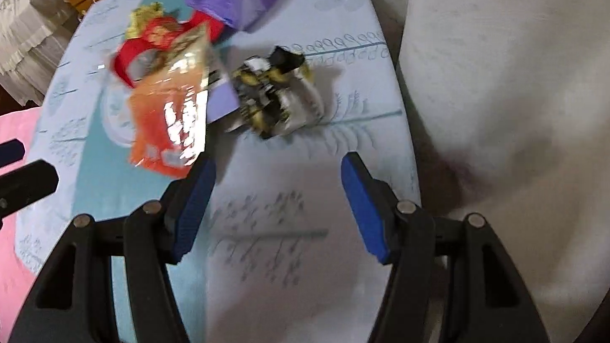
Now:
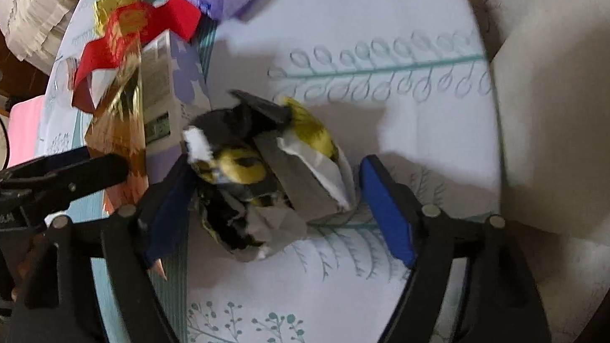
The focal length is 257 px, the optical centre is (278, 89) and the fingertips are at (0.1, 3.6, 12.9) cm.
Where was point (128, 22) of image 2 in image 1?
[169, 27]
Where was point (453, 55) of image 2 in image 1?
[366, 42]
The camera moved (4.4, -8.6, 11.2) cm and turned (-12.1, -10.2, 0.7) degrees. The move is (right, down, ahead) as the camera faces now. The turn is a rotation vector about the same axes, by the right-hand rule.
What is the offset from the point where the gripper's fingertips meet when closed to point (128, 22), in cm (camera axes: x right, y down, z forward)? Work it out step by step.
In image 1: (169, 27)
Lens distortion: too large to triangulate
Depth: about 19.2 cm
Right of the camera: about -13.1 cm
Down from the camera: about -5.8 cm
From the fingertips = (right, down, depth) - fingertips = (-13.1, -5.8, 19.2) - (0.1, 3.6, 12.9) = (-13.2, -9.4, 6.3) cm
If I closed now, would that point be between the fingertips? no
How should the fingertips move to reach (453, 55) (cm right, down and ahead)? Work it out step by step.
In image 1: (366, 42)
Lens distortion: noticeable, but triangulation still works here
Corrected for the turn = (366, 42) rotated by (12.1, 10.2, -0.7) degrees = (429, -26)
Parallax in y = -26 - 55 = -81 px
Pixels from centre = -26 - 89 = -115 px
Depth = (focal length * move down - pixels from centre * move ahead) / parallax = (257 * (-8.6) - (-115) * 11.2) / (-81) = (-2210.2 - (-1288)) / (-81) = -922.2 / (-81) = 11.4 cm
Right of the camera: about 9.4 cm
Down from the camera: about -1.8 cm
From the fingertips = (right, down, depth) - fingertips = (9.4, -1.8, 11.4) - (0.1, 3.6, 12.9) = (9.3, -5.4, -1.5) cm
If I closed now, would that point be between the fingertips? no
